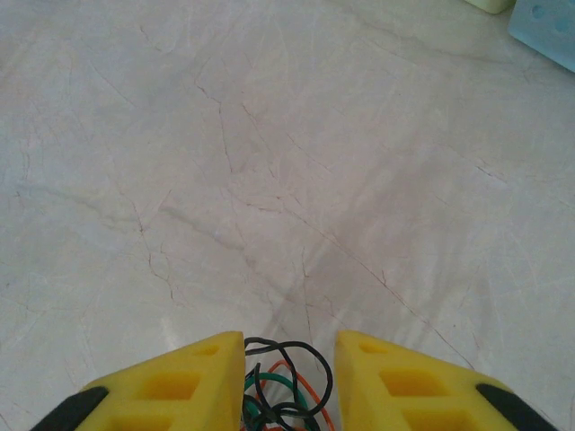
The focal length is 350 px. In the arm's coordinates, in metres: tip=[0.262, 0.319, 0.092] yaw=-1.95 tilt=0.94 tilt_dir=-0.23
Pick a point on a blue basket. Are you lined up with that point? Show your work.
Blue basket: at (542, 22)
Where the gripper would land if lowered vertically: (322, 368)
Offset right in the picture: about 0.129 m
Offset up in the picture: about 0.165 m
Picture right, in the arm's axes = (cos(yaw), sin(yaw)) = (cos(-1.95), sin(-1.95)) = (-0.370, -0.929)
Picture up, in the arm's axes = (-sin(yaw), cos(yaw)) = (0.929, -0.370)
Move = offset right * picture right + offset up * picture up = 0.129 * (-0.370, -0.929) + 0.165 * (0.929, -0.370) = (0.106, -0.181) m
New position = tip + move = (0.262, 0.319) + (0.106, -0.181) = (0.368, 0.138) m
Distance to move = sqrt(0.106^2 + (-0.181)^2) = 0.210 m
Lined up (within 0.02 m)? 0.210 >= 0.02, so no
